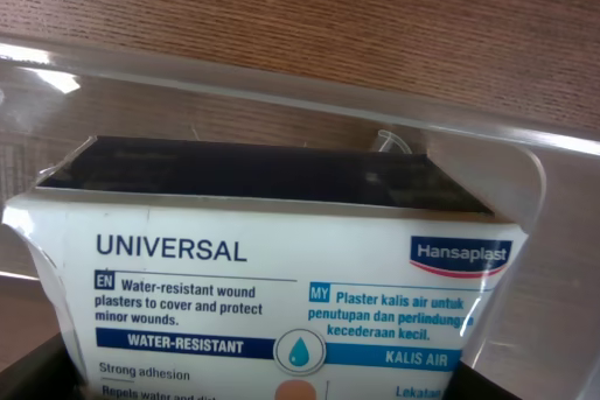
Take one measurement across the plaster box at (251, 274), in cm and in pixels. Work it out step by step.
Real size ≈ 7.2 cm
Opposite edges: (33, 262), (494, 289)
Apparent size = sqrt((494 - 33)^2 + (289 - 262)^2) = 462 px
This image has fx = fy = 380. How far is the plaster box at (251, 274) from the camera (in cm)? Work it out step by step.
Depth = focal length * real size / apparent size = 380 * 7.2 / 462 = 5.9 cm
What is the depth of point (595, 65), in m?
0.169
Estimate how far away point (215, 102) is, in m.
0.177
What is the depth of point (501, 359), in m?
0.217
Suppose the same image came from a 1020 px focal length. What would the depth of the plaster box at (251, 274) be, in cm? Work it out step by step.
Depth = focal length * real size / apparent size = 1020 * 7.2 / 462 = 15.9 cm
